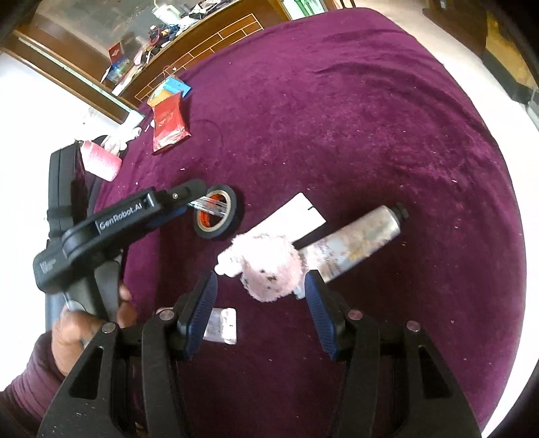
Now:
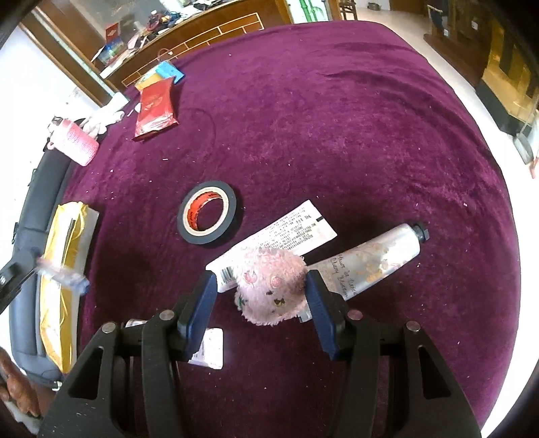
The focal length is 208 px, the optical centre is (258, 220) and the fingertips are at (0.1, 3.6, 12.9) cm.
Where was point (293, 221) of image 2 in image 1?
[287, 212]
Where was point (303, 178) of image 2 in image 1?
[296, 173]
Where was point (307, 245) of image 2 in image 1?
[299, 232]
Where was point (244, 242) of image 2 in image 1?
[247, 233]
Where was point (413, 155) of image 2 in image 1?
[398, 139]
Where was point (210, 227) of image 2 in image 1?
[218, 224]
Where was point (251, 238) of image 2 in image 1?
[253, 229]
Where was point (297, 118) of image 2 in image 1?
[290, 119]
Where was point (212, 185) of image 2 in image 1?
[217, 188]
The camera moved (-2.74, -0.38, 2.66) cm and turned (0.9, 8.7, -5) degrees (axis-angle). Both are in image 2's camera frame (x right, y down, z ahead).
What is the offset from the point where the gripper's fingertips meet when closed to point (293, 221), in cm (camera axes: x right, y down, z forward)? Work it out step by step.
Same point in image 1: (287, 212)
Lens distortion: small
With the camera's turn undone = (287, 212) rotated by (-0.9, -8.7, 5) degrees = (256, 216)
Parallax in x = 256 - 293 = -37 px
Pixels from centre = 256 - 258 = -2 px
Depth = (focal length * move right - pixels from centre * move ahead) / parallax = (208 * (-2.74) - (-2) * 2.66) / (-37) = (-569.92 - (-5.32)) / (-37) = -564.6 / (-37) = 15.3 cm
Right of the camera = (x - centre x) * depth / focal length = (293 - 258) * 15.3 / 208 = 2.6 cm
Down from the camera = (y - centre y) * depth / focal length = (221 - 220) * 15.3 / 208 = 0.1 cm
From the fingertips = (right, down, depth) - fingertips = (2.6, 0.1, 15.3) - (0.1, 3.6, 12.9) = (2.5, -3.5, 2.4) cm
If I closed now, would that point be between the fingertips? no
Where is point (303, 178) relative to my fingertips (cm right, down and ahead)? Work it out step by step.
Same point in image 1: (296, 173)
Lens distortion: small
With the camera's turn undone = (296, 173) rotated by (-0.9, -8.7, 5) degrees = (268, 179)
Parallax in x = 268 - 303 = -35 px
Pixels from centre = 268 - 258 = 10 px
Depth = (focal length * move right - pixels from centre * move ahead) / parallax = (208 * (-2.74) - 10 * 2.66) / (-35) = (-569.92 - 26.6) / (-35) = -596.52 / (-35) = 17.0 cm
Right of the camera ≈ 3.8 cm
Down from the camera ≈ -3.6 cm
From the fingertips = (right, down, depth) - fingertips = (3.8, -3.6, 17.0) - (0.1, 3.6, 12.9) = (3.7, -7.2, 4.1) cm
If I closed now, would that point be between the fingertips? no
